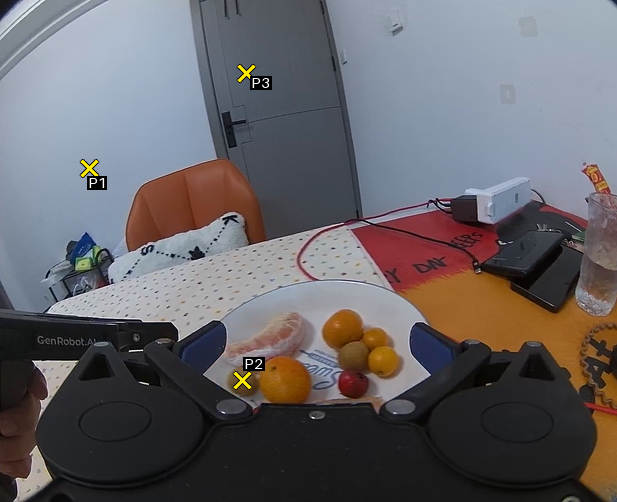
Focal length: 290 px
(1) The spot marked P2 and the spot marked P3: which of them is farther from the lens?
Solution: spot marked P3
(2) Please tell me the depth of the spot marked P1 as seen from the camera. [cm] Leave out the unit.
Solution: 146.4
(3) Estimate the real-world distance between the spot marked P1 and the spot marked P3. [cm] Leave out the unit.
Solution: 125.5
